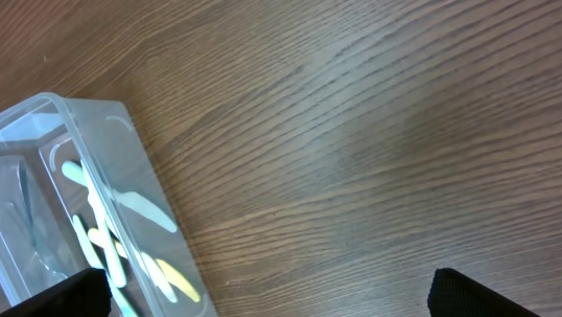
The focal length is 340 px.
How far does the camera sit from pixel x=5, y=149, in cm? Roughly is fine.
The camera is 40 centimeters from pixel x=5, y=149.
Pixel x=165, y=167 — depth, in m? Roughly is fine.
I'd say 0.39 meters.
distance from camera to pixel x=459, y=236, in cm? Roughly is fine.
The camera is 32 centimeters from pixel x=459, y=236.
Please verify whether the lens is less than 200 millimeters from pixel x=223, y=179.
no
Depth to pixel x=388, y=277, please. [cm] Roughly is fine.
About 35 centimeters.
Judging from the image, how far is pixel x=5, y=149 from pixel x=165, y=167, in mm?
I'd say 203 millimeters.
